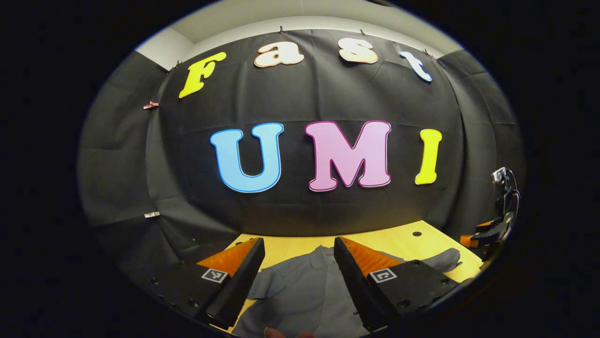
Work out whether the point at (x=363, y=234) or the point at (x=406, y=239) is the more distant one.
point at (x=363, y=234)
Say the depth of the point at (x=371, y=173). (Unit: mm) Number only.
579
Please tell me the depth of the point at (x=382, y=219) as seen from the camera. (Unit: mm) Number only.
631
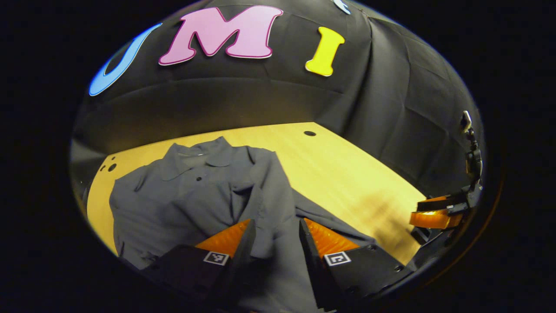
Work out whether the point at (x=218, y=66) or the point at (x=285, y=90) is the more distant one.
point at (x=285, y=90)
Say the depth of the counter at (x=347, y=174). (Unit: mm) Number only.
372
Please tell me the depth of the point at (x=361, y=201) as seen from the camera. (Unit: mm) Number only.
287
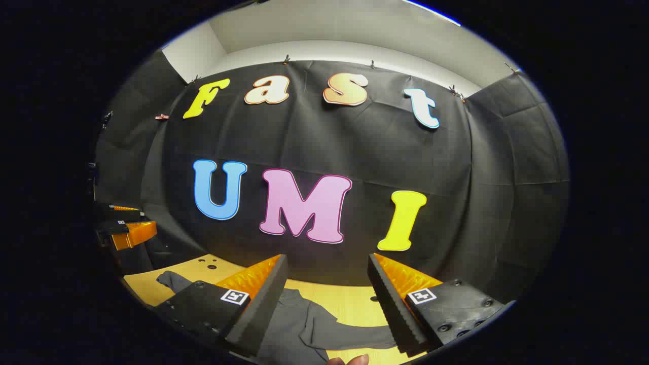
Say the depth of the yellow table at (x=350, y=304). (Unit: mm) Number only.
530
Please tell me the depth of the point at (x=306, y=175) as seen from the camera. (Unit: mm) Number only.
633
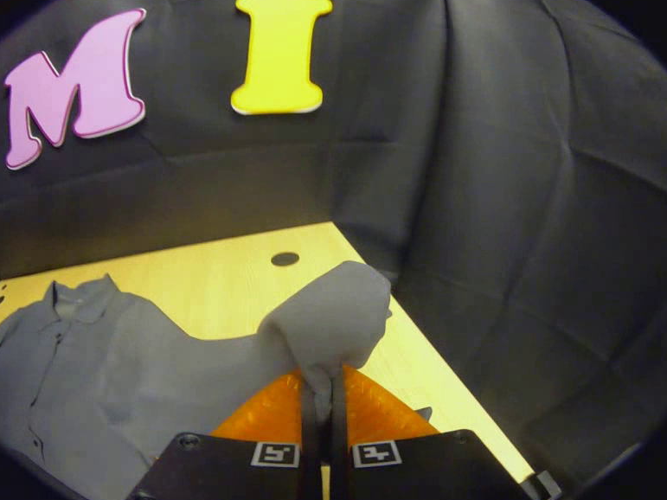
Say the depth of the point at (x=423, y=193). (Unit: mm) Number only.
573
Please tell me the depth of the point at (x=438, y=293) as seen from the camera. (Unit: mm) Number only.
566
